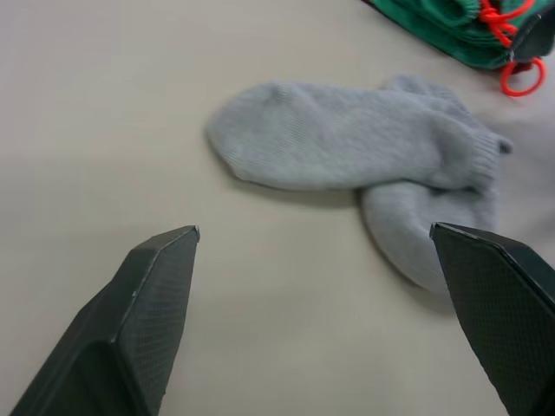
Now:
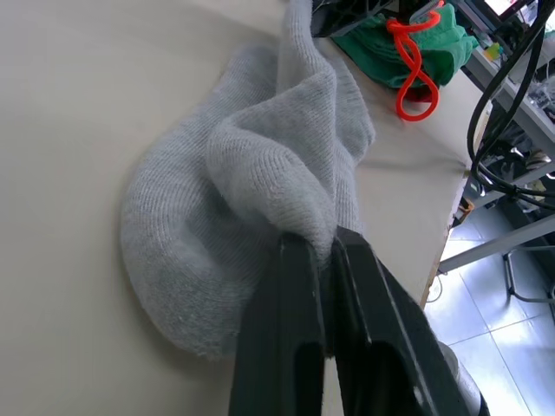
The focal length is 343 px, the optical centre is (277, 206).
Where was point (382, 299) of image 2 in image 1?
on the gripper
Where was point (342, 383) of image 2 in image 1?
on the gripper
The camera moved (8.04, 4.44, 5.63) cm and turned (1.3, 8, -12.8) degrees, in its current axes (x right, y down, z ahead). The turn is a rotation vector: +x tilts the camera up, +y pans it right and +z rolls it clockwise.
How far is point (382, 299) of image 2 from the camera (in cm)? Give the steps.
Same point in image 1: it moves with the camera, so can't triangulate
Depth by eye ≈ 6.5 cm
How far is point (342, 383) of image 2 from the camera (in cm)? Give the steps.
Same point in image 1: it moves with the camera, so can't triangulate
Depth by eye ≈ 6.8 cm
